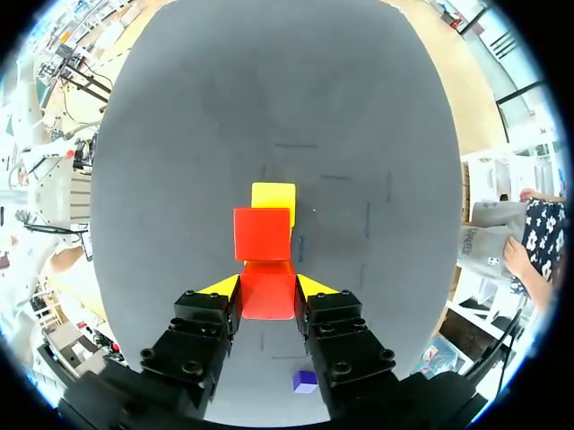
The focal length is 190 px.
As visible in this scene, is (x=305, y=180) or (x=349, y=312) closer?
(x=349, y=312)

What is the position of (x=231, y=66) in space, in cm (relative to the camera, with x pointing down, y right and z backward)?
(-20.8, -6.3, -21.5)

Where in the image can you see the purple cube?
[305, 382]

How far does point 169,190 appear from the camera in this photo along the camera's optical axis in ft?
0.73

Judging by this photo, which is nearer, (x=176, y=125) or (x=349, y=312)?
(x=349, y=312)

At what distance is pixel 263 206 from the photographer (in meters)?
0.13

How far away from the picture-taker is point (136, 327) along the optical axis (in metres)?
0.23

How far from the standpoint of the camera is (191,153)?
219 millimetres

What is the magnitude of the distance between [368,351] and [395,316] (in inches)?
10.14

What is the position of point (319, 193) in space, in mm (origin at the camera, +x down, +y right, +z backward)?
(-17, 52, -216)

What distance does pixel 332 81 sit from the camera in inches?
8.31

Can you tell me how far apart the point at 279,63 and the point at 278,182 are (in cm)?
17.8

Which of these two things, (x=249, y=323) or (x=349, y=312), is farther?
(x=249, y=323)

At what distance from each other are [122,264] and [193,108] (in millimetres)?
270

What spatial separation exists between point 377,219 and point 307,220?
0.299ft

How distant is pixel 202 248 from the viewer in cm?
22.2

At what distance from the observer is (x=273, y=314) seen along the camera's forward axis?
0.319ft

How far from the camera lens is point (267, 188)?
0.428 ft
